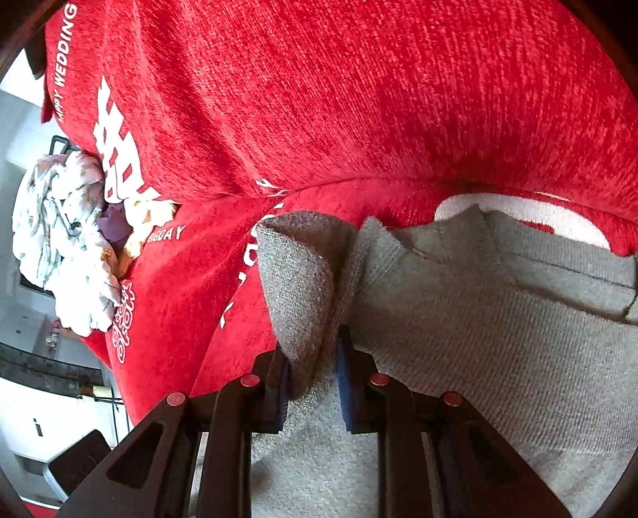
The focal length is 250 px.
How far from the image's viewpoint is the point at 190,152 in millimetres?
191

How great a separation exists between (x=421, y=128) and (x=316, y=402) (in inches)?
5.61

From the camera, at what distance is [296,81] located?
9.2 cm

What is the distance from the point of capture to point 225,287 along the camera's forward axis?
270 mm

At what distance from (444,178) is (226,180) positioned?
0.692ft

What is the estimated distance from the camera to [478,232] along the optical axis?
0.117 m

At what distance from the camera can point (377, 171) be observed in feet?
0.480

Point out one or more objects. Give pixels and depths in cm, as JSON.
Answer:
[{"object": "red cover", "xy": [359, 100], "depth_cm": 9.0}, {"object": "grey garment", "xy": [499, 327], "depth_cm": 8.8}]

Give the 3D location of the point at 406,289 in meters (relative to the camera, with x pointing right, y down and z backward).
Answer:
(0.049, 0.009, -0.122)

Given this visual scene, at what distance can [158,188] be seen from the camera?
27.5 cm

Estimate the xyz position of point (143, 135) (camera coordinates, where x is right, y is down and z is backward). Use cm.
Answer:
(-19.6, -15.9, -20.1)

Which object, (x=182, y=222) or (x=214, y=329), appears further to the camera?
(x=182, y=222)

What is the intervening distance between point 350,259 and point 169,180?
0.249 m

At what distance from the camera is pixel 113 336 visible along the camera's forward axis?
0.433 metres

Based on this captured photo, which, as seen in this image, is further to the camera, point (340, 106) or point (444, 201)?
point (444, 201)

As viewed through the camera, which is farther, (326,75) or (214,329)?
(214,329)

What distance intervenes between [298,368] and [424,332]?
6.1 cm

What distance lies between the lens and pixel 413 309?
0.115 metres
